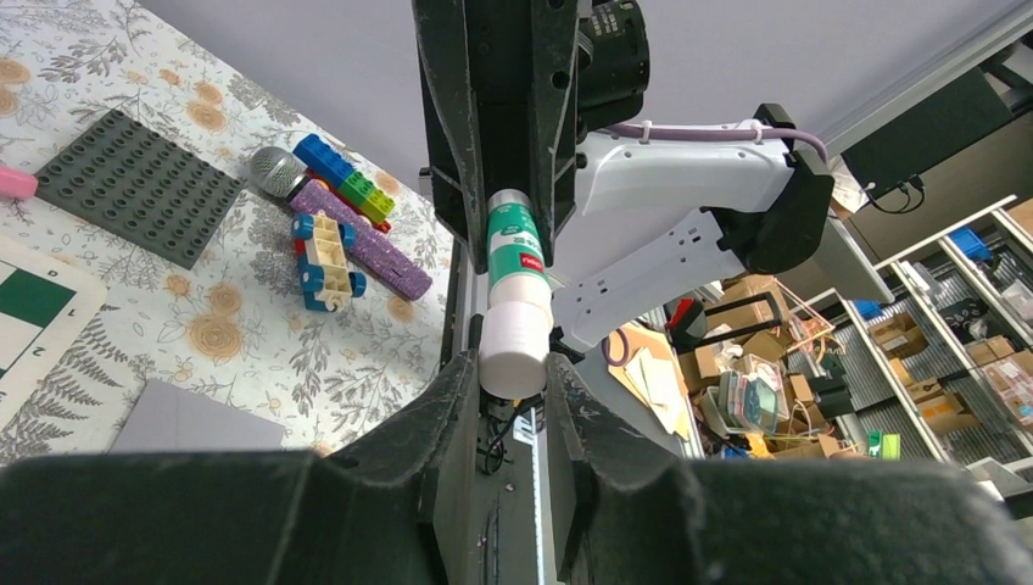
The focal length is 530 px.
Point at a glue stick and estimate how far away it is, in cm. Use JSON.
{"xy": [518, 317], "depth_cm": 14.7}
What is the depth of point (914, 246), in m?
3.771
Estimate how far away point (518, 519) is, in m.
0.584
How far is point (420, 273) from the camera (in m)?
0.649
